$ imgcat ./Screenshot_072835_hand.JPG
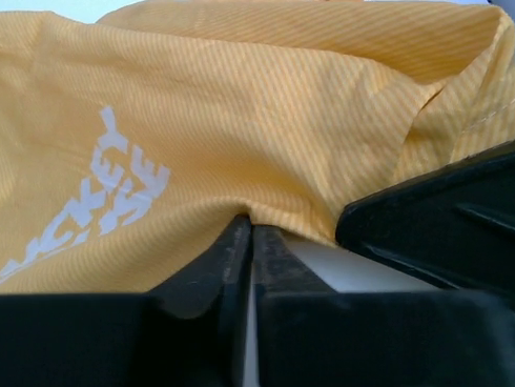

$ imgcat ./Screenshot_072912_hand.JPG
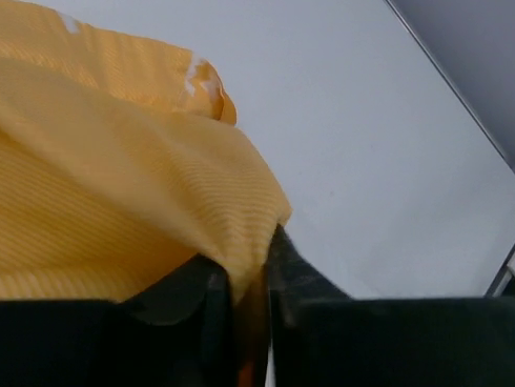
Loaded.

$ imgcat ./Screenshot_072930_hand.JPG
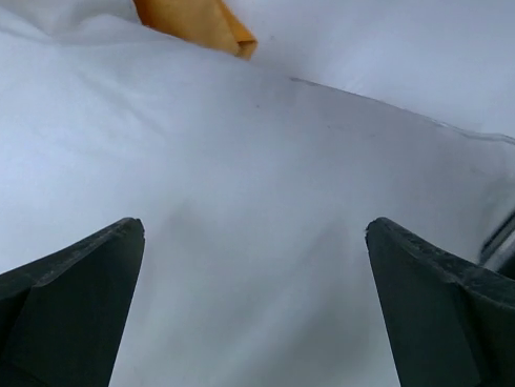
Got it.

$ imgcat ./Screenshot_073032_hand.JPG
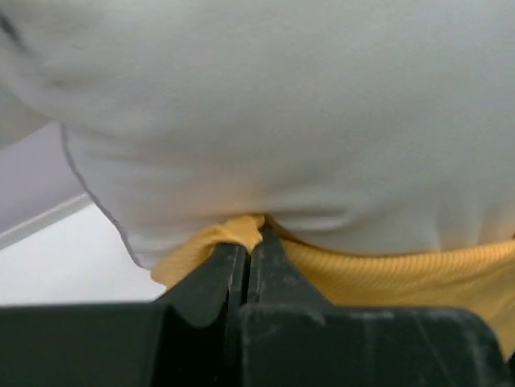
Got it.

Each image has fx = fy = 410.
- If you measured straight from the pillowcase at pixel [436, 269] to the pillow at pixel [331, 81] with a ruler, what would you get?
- ~84 mm.
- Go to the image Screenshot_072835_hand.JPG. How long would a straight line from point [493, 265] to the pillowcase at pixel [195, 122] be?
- ~118 mm.
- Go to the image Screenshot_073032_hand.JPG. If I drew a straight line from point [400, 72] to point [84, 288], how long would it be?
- ~724 mm.
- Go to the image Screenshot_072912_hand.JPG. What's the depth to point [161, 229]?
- ~138 mm.
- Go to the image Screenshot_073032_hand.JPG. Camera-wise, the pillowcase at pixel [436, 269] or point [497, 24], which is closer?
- Point [497, 24].
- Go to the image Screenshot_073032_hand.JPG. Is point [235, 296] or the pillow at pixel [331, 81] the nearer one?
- Point [235, 296].
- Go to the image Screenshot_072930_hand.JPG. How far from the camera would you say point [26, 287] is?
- ~85 mm.
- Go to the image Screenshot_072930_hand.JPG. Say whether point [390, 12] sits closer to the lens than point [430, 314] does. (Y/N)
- N.
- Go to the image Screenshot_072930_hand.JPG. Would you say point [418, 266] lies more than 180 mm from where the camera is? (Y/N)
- N.
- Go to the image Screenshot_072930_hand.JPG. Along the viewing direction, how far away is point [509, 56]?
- ~330 mm.
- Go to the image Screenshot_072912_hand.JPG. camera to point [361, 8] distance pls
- ~564 mm.
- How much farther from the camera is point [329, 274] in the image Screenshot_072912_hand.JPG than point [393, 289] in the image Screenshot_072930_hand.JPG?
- 323 mm.
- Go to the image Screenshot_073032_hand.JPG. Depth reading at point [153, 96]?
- ~109 mm.
